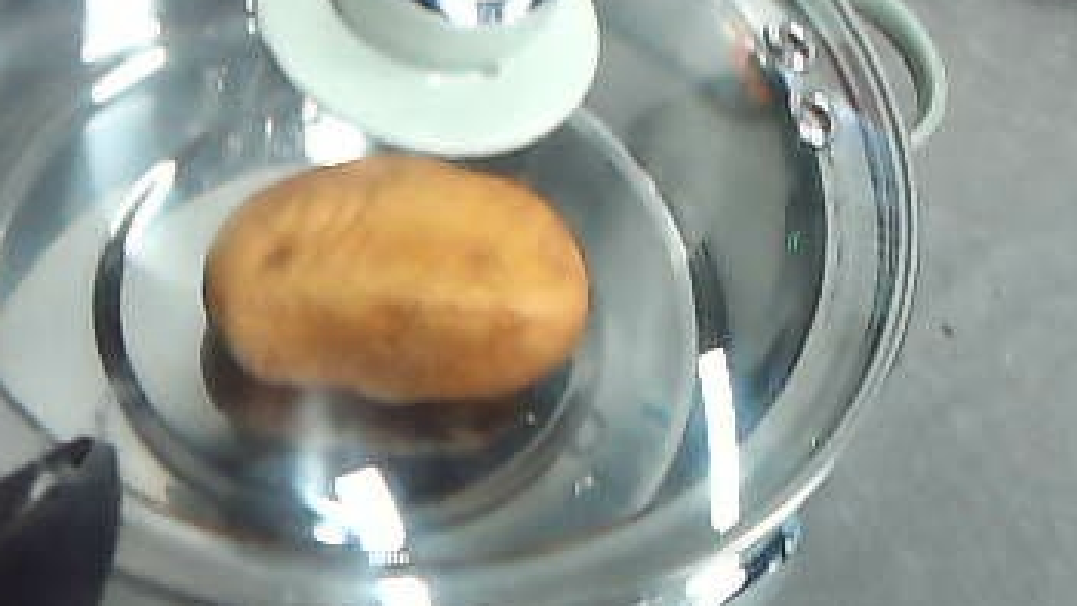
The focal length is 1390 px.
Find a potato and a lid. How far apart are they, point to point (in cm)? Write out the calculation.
Potato: at (389, 278), depth: about 33.3 cm
Lid: at (63, 63), depth: about 35.1 cm
Difference in the image plane: about 10.0 cm
Depth difference = 35.1 - 33.3 = 1.8 cm
Straight-line distance = sqrt(difference in the image plane^2 + depth difference^2) = sqrt(10.0^2 + 1.8^2) = 10.2 cm
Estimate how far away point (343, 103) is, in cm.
27.1
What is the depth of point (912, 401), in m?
0.478
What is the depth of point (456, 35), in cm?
26.5
